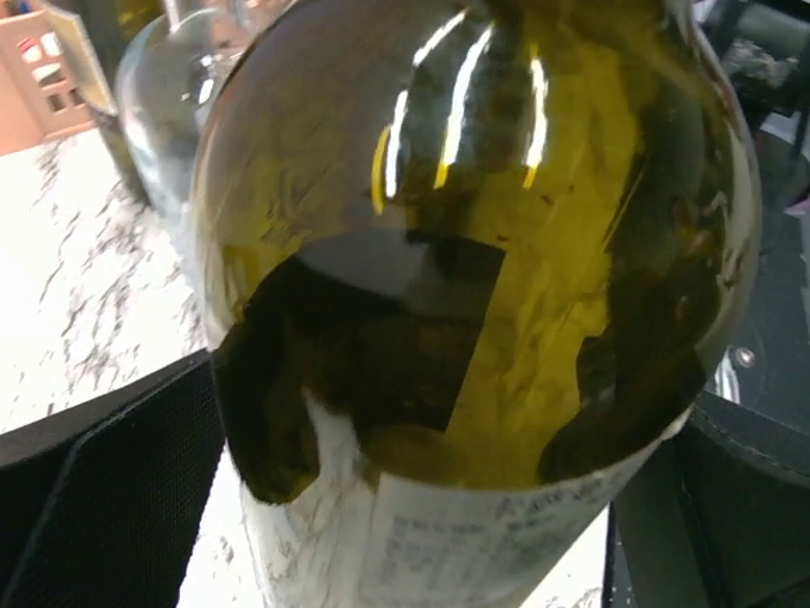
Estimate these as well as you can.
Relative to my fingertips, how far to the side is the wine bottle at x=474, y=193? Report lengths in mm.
right by 11
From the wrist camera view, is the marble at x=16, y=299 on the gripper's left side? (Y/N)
Y
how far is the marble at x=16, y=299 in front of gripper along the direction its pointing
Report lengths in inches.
5.4
